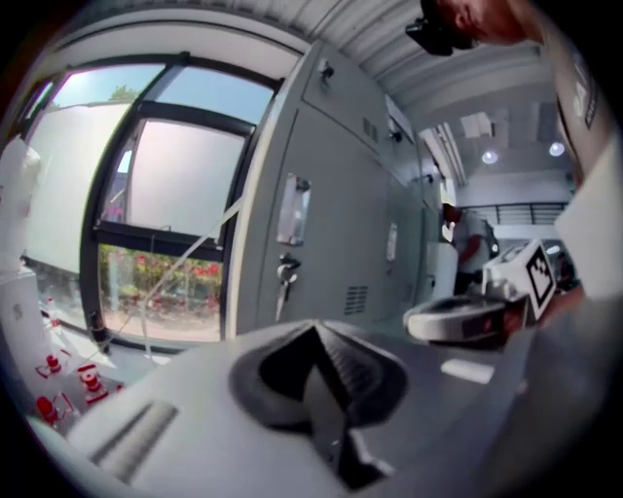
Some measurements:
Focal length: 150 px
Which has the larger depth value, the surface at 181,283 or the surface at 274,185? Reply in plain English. I think the surface at 181,283.
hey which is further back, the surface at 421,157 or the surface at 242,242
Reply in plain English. The surface at 421,157 is deeper.
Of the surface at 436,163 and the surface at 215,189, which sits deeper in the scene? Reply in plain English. The farther one is the surface at 215,189.
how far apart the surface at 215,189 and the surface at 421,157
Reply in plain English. They're about 115.7 centimetres apart.
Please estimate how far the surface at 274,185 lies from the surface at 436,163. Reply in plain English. Estimated: 36.8 centimetres.
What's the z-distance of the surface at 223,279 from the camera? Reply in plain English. Approximately 75.2 centimetres.
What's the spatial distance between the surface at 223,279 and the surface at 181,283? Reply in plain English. Roughly 27.1 centimetres.
